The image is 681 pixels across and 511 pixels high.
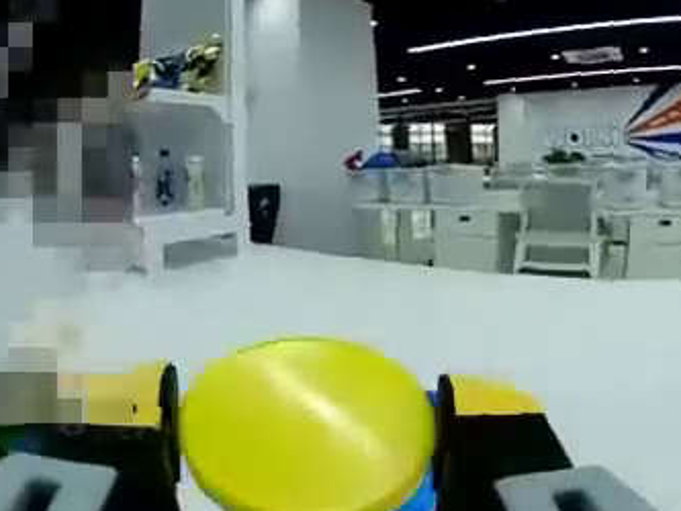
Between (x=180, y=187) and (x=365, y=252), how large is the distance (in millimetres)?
2061

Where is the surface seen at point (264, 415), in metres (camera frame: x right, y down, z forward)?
(-0.015, 0.035, 0.087)

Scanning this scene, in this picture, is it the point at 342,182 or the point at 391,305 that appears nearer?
the point at 391,305

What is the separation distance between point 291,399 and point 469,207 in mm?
2607

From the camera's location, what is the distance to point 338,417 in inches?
3.40

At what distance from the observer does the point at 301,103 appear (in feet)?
9.388

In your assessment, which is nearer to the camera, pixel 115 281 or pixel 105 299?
pixel 105 299

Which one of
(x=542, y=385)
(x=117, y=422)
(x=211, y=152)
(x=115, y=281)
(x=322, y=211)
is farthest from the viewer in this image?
(x=322, y=211)

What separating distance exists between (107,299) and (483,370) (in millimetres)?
831

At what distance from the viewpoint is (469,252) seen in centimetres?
251.1

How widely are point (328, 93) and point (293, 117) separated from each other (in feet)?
1.422

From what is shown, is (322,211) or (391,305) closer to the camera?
(391,305)

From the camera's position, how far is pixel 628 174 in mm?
1868

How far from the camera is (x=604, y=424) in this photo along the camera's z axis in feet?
1.392

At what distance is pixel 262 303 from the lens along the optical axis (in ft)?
3.179

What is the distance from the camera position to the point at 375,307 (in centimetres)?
92.7

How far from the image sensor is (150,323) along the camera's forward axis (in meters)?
0.811

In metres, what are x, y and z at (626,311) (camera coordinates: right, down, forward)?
(0.567, 0.143, 0.724)

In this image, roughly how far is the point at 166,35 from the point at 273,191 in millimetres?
1499

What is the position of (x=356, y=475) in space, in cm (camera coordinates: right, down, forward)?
(0.4, 4.4, 7.8)

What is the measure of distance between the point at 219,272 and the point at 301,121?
6.322ft

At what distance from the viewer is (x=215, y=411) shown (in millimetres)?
87

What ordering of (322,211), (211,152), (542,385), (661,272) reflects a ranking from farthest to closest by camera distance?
(322,211) > (661,272) > (211,152) > (542,385)
